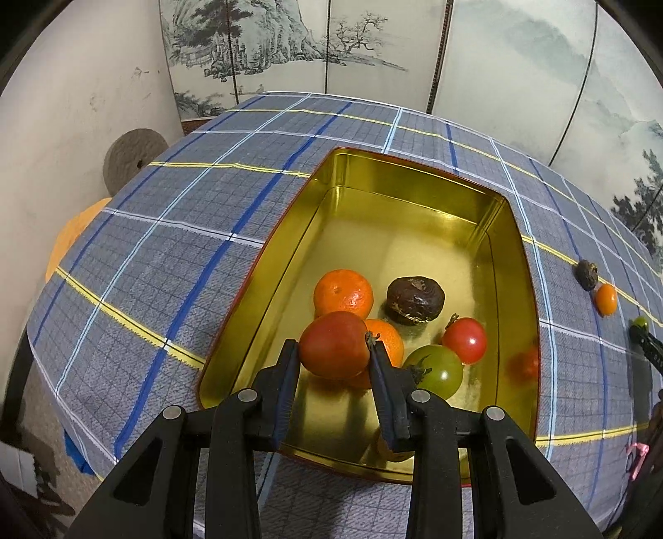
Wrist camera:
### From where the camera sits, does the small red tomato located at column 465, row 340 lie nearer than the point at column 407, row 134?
yep

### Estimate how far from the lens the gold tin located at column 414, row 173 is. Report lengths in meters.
The depth is 0.215 meters.

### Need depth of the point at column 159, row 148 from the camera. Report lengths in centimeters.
110.3 centimeters from the camera.

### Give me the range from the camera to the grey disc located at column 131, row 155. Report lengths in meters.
Looks like 0.945 meters.

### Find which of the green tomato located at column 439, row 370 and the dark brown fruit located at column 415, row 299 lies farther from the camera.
The more distant is the dark brown fruit.

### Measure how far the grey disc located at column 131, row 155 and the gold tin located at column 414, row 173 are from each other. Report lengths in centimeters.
Roughly 150.7 centimeters in a straight line.

